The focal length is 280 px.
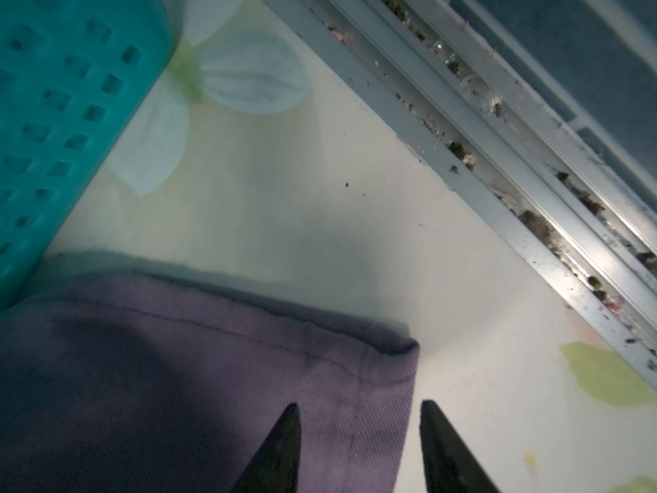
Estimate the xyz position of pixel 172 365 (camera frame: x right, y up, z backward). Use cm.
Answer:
(-6.4, -4.6, -12.0)

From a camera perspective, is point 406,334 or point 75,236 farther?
point 75,236

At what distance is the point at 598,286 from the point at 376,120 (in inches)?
4.92

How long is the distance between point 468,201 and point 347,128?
56 mm

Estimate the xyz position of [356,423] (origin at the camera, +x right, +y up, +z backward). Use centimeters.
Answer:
(1.2, -6.7, -10.8)

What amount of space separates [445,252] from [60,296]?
156 mm

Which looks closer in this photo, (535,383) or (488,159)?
(535,383)

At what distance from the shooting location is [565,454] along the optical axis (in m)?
0.10

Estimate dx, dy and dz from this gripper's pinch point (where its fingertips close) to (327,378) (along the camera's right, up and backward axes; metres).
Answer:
(-0.009, 0.004, -0.019)

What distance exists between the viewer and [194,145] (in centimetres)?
12.1

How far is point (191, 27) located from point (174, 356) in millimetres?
124

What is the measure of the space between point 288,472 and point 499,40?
19.4 centimetres

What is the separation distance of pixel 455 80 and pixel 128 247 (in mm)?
177

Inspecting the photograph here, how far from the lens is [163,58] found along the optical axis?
113 millimetres

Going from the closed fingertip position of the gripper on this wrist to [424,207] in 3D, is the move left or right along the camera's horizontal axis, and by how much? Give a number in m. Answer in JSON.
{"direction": "right", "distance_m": 0.030}

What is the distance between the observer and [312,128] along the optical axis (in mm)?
114

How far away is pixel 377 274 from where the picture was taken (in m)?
0.11

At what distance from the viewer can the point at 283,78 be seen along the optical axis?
4.52 inches

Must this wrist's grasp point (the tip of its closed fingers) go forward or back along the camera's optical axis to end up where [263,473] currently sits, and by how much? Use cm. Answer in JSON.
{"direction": "back", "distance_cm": 2.7}

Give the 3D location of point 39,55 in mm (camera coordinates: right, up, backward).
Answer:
(-75, 47, -83)

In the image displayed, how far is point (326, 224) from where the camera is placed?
4.49 inches

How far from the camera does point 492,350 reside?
10.5 centimetres

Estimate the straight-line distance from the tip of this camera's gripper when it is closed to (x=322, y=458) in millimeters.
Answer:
36

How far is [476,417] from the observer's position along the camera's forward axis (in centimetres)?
10.7
